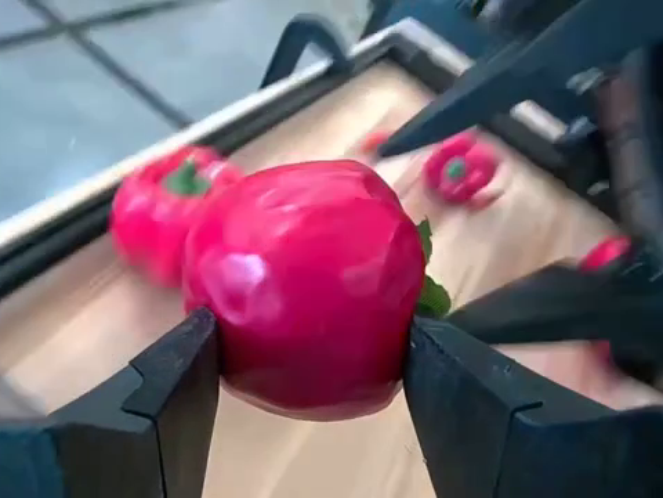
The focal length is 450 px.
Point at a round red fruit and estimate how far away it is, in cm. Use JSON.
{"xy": [301, 284], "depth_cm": 9.0}
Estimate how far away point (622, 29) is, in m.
0.12
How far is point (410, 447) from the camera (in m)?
0.29
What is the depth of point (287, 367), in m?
0.09
